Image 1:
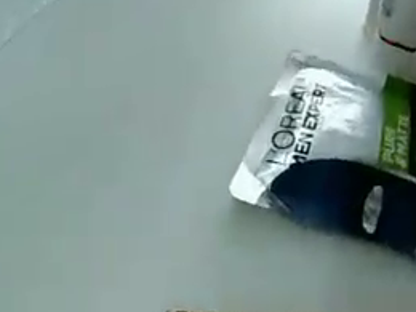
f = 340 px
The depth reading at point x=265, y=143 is 17.1 centimetres.
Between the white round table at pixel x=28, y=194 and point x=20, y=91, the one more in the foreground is the white round table at pixel x=28, y=194.
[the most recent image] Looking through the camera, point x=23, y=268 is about 14.3 centimetres away.
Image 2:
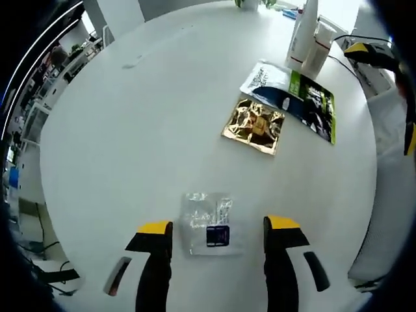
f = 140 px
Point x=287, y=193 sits 12.5 centimetres from the camera.
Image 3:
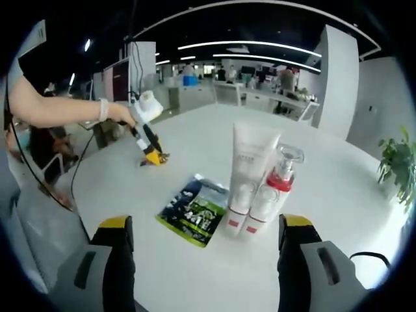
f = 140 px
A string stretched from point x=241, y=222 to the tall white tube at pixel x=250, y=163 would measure 9.0 centimetres.
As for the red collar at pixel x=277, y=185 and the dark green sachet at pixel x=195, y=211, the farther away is the dark green sachet.
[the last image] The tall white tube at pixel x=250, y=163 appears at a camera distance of 17.6 centimetres.
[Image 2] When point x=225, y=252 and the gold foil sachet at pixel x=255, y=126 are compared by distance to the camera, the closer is point x=225, y=252.
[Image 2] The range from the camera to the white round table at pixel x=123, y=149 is 15.7 centimetres.
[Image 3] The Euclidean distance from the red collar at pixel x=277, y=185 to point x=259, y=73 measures 482.7 centimetres.
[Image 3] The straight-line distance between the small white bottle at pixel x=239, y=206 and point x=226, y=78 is 499.3 centimetres.
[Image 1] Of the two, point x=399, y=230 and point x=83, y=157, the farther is point x=83, y=157.
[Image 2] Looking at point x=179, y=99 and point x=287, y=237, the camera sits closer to point x=287, y=237.
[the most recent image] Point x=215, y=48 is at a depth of 373.6 centimetres.
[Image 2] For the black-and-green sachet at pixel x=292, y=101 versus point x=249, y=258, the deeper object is the black-and-green sachet at pixel x=292, y=101.
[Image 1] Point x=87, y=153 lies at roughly 18.0 centimetres from the camera.
